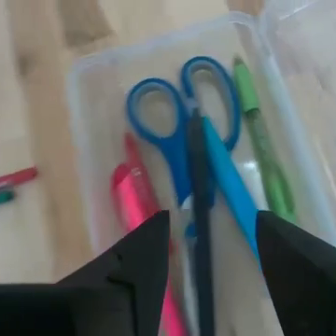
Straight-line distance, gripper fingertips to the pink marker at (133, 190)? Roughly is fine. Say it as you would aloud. ten centimetres
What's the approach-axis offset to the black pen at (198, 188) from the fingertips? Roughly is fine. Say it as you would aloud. eight centimetres
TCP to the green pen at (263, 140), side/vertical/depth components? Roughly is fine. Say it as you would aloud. four centimetres to the right; zero centimetres up; ten centimetres forward
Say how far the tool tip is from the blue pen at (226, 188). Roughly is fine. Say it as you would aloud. eight centimetres
